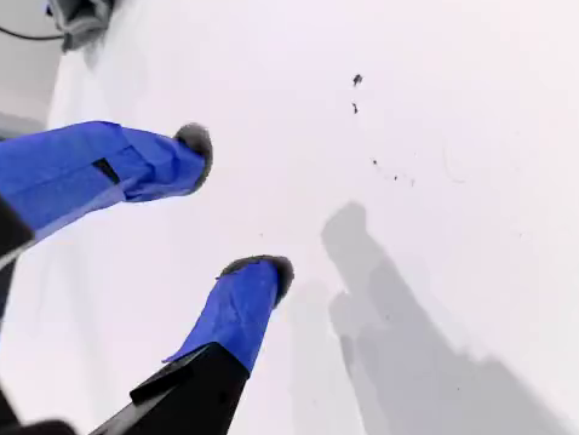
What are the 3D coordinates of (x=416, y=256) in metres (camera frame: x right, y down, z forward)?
(0.032, 0.010, 0.137)

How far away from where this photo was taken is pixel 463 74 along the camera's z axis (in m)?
0.13

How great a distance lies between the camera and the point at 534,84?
11.5cm

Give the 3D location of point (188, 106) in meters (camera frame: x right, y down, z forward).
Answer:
(-0.048, -0.052, 0.259)

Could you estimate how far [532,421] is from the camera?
10.8cm

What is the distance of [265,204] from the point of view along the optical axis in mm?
192

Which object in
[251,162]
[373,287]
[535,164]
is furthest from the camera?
[251,162]

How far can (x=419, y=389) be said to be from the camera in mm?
131

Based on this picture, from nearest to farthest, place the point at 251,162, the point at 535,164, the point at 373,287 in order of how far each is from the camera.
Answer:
the point at 535,164, the point at 373,287, the point at 251,162

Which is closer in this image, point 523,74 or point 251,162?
point 523,74

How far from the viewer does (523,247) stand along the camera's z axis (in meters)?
0.11

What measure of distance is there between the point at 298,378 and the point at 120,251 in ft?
0.52

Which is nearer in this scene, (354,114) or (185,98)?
(354,114)

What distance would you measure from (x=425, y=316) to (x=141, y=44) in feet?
0.86

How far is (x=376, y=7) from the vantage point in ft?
0.52

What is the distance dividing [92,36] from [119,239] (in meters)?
0.20

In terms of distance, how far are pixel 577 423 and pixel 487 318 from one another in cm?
2.6

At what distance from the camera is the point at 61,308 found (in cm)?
36.4

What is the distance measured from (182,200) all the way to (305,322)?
4.07 inches

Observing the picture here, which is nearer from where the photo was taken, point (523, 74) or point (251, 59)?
point (523, 74)

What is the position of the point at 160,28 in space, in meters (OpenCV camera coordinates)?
(-0.071, -0.105, 0.305)

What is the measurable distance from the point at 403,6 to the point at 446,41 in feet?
0.07

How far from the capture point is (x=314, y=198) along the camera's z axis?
17.1 centimetres
